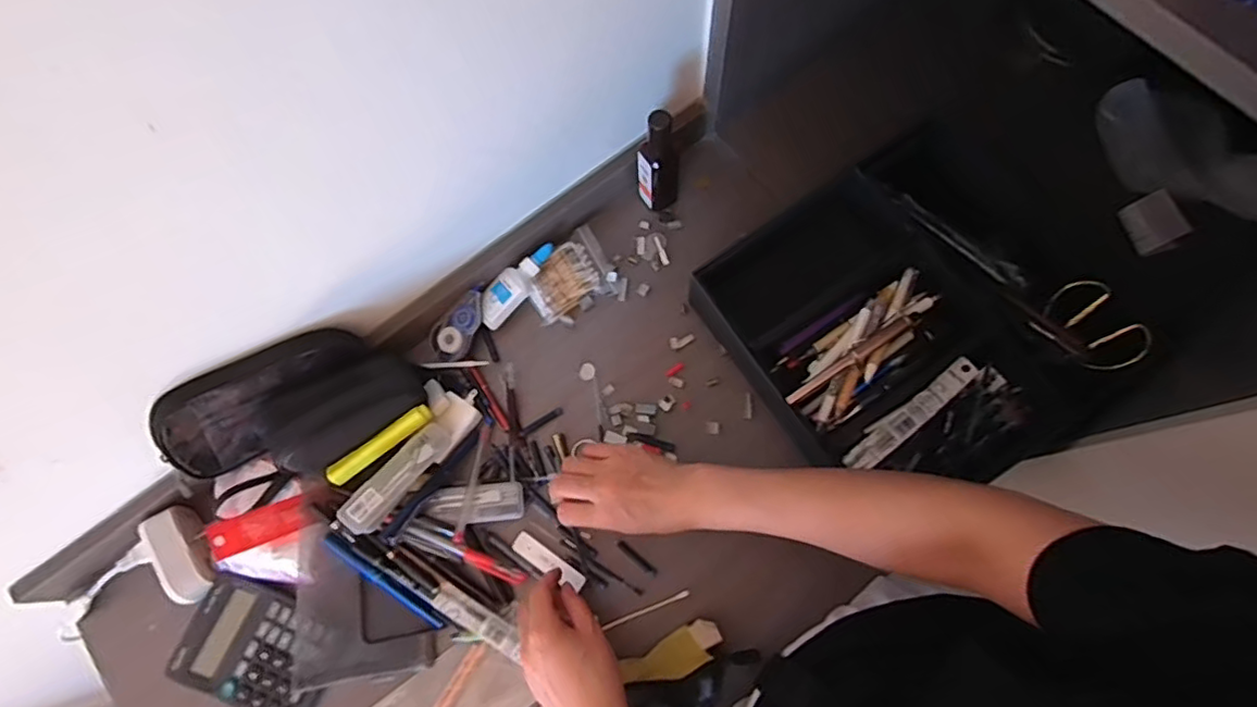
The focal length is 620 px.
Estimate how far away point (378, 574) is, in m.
0.577
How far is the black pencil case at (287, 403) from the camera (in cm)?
57.8
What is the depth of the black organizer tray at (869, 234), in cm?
60.8
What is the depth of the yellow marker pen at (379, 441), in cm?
59.7
